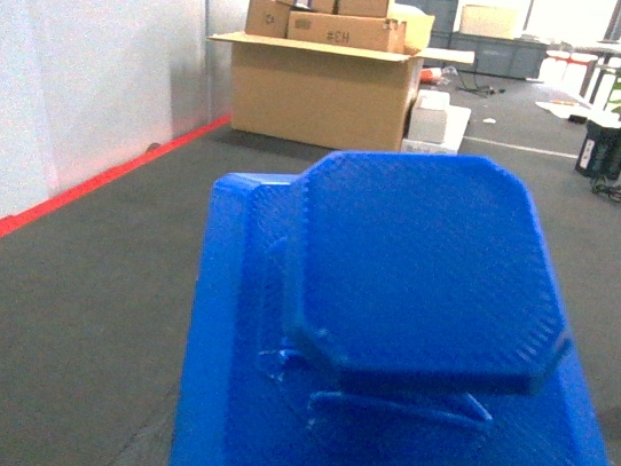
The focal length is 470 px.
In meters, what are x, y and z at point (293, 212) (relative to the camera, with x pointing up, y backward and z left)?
(0.003, -0.064, 0.002)

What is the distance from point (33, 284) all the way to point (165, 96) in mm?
663

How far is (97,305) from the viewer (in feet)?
1.928

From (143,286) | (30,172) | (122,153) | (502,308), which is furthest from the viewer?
(122,153)

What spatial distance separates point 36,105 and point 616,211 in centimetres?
118.2

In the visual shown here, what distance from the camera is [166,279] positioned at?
25.56 inches

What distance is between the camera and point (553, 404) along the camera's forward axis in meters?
0.066

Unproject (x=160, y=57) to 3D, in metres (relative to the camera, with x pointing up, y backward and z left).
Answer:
(0.413, -1.094, 0.352)

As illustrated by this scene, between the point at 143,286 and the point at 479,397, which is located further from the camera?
the point at 143,286

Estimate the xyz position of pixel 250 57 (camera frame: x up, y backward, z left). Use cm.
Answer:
(44.6, -118.6, 15.3)

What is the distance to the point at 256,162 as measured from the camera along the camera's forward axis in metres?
1.101

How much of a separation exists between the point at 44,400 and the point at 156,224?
389mm

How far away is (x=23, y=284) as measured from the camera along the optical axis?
0.613 m

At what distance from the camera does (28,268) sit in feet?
2.122

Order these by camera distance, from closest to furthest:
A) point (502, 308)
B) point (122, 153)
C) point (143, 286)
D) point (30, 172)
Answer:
point (502, 308), point (143, 286), point (30, 172), point (122, 153)

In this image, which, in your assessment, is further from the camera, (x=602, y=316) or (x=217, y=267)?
(x=602, y=316)

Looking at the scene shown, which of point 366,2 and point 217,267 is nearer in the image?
point 217,267

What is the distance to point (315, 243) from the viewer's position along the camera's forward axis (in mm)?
62

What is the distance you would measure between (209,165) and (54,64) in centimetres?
35.6

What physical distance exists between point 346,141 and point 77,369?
873 millimetres

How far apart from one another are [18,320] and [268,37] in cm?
93.5

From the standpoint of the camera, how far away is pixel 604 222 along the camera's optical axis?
96.7cm

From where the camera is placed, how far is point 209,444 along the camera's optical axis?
0.200 feet
